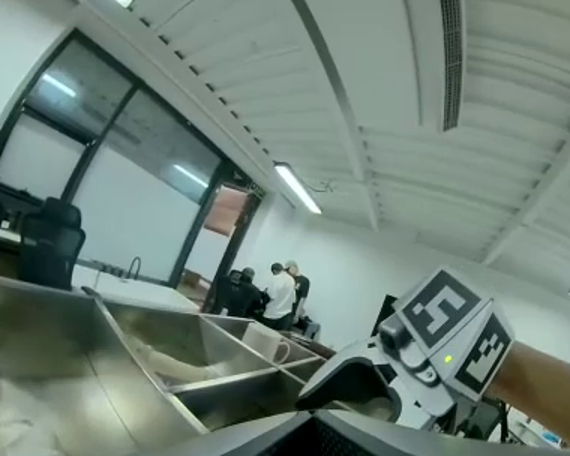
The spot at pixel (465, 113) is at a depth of 132.6 cm.
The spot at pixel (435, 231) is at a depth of 287.3 cm.
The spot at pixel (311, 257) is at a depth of 363.6 cm.
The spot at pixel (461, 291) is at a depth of 12.5 cm.
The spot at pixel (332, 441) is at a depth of 6.5 cm.
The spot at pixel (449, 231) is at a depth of 267.0 cm.
